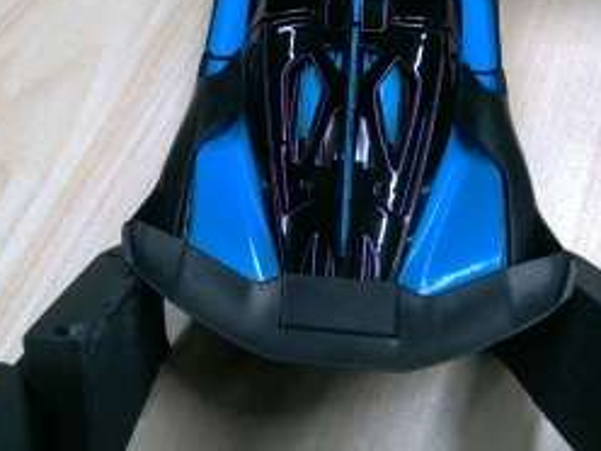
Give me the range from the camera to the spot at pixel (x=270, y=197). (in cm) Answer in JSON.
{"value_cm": 8.1}

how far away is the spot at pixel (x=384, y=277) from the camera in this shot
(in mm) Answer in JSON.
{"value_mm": 73}

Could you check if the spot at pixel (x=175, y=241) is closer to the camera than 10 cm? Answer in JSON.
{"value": true}

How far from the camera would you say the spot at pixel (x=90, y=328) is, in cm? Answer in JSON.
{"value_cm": 6.6}

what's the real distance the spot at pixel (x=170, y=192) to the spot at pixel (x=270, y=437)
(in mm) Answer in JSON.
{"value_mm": 51}

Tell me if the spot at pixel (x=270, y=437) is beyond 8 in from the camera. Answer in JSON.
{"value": false}

